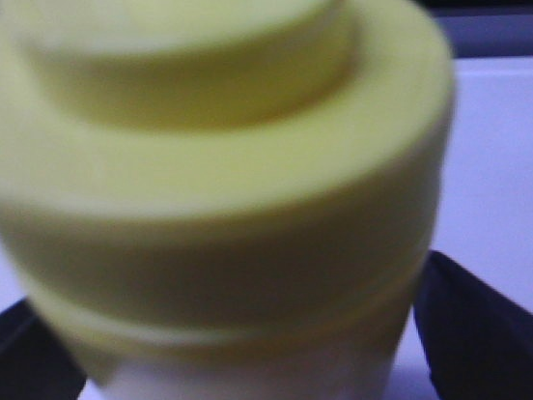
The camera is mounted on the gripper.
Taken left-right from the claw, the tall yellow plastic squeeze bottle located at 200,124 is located 0.5 inches left.
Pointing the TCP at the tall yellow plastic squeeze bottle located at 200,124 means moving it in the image up.
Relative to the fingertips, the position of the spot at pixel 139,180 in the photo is higher.
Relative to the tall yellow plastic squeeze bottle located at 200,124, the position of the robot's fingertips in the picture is lower.
